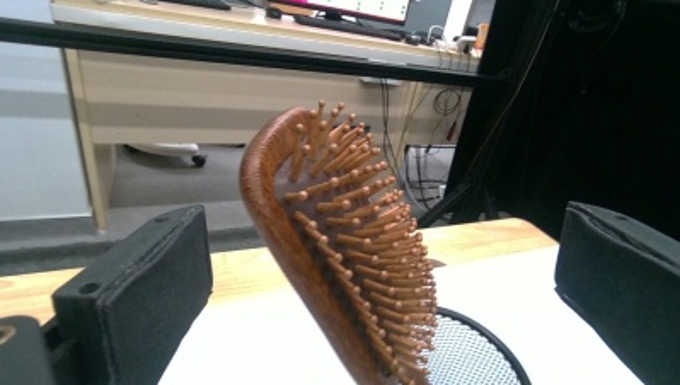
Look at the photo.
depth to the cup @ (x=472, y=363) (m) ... 0.211
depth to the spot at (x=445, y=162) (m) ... 2.056
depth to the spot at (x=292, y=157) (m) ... 0.130
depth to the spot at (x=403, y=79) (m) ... 1.113
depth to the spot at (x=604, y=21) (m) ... 1.156
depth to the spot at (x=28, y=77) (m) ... 1.006
